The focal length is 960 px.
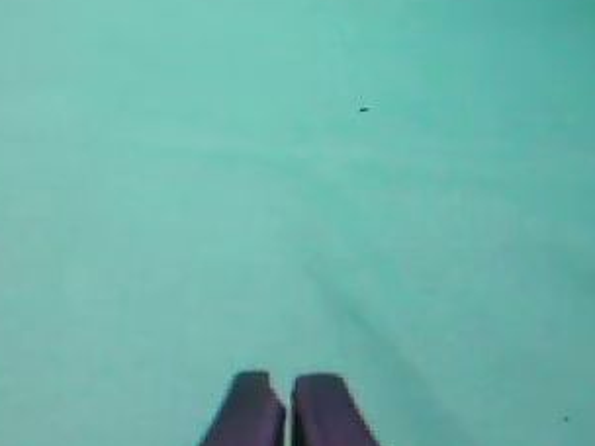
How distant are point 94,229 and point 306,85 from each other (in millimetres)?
131

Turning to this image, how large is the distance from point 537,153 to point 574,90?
57mm

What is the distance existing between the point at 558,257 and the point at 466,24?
6.79 inches

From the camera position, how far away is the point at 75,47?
17.16 inches

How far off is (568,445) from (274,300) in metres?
0.103

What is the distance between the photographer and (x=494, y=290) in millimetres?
338

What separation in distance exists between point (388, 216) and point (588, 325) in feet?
0.269

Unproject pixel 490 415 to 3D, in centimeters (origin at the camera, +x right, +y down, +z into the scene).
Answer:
(5.8, 5.8, 29.7)

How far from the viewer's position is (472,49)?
1.518 feet

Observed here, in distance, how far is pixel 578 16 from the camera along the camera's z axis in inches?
19.52

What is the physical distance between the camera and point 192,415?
0.289m

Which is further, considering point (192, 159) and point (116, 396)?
point (192, 159)

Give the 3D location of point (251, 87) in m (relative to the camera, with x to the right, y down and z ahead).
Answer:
(-0.021, -0.061, 0.425)

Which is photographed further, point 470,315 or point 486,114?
point 486,114

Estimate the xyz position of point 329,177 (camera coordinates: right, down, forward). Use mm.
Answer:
(13, -18, 380)

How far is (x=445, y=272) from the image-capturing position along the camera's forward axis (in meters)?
0.343

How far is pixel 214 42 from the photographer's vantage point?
0.451 meters

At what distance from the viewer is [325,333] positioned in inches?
12.50

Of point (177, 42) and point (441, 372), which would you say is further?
point (177, 42)

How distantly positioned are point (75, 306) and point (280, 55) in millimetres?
179

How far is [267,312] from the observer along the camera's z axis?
32.3 centimetres
